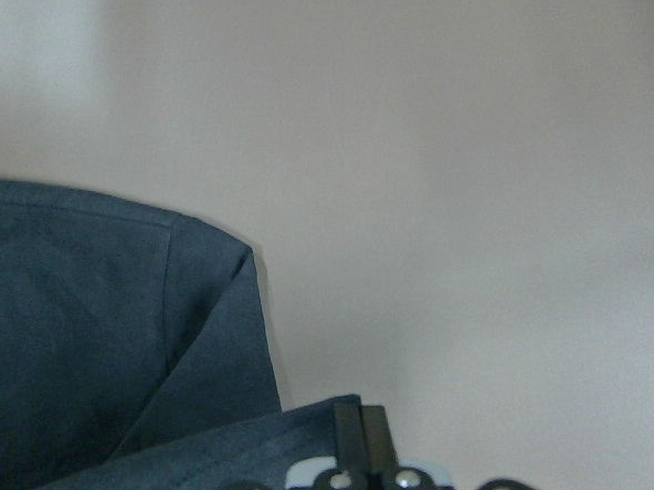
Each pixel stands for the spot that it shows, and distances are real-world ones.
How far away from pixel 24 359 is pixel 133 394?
0.200 feet

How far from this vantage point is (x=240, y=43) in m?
0.36

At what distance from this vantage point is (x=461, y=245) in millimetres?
340

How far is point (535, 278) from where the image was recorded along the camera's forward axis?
33.3 cm

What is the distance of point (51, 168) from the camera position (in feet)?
1.07

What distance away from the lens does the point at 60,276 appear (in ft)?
0.94

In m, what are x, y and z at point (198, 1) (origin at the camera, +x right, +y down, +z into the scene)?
(-0.096, -0.181, 0.379)

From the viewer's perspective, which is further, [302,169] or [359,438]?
[302,169]

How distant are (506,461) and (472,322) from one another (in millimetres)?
84

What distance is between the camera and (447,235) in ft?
1.12

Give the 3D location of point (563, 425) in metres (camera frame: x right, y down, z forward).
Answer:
(0.144, 0.110, 0.311)

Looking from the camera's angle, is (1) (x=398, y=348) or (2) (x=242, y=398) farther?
(1) (x=398, y=348)

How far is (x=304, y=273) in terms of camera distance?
0.33 meters

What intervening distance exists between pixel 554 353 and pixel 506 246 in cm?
7.3

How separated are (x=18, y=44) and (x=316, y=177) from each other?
0.23 m

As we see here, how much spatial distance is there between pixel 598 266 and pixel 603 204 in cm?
4.4

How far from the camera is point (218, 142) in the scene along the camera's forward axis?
35.2cm

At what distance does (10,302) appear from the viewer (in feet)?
0.92

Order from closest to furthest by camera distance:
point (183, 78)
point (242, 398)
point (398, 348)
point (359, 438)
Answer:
1. point (359, 438)
2. point (242, 398)
3. point (398, 348)
4. point (183, 78)

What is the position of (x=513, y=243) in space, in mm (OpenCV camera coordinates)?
(123, -1, 340)

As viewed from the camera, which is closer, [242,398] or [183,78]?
[242,398]

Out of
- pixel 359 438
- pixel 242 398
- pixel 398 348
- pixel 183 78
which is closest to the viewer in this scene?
pixel 359 438

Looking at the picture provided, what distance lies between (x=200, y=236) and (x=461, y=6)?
0.26 metres
